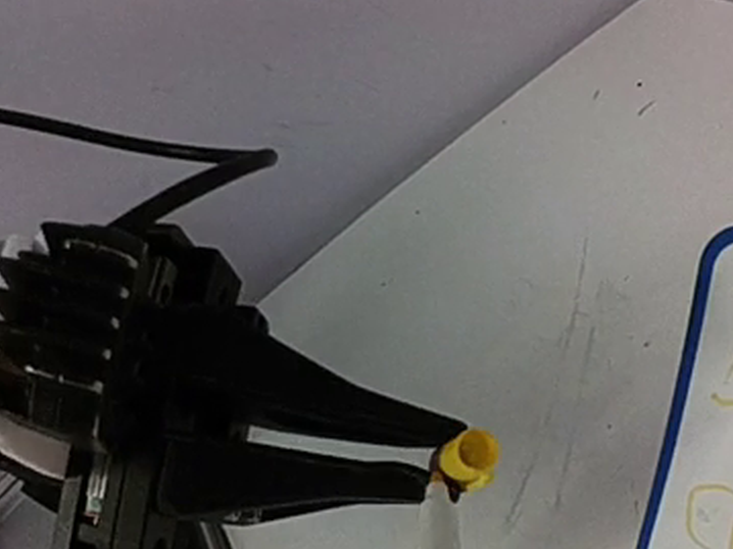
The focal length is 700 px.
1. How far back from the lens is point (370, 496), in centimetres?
I'd say 17.6cm.
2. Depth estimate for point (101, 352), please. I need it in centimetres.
I'd estimate 16.5cm.
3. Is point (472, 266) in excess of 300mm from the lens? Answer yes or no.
yes
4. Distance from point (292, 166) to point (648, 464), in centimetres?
Roughly 44.5cm.
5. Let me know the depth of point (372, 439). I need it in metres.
0.184m, roughly.
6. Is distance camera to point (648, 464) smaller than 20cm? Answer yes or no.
no
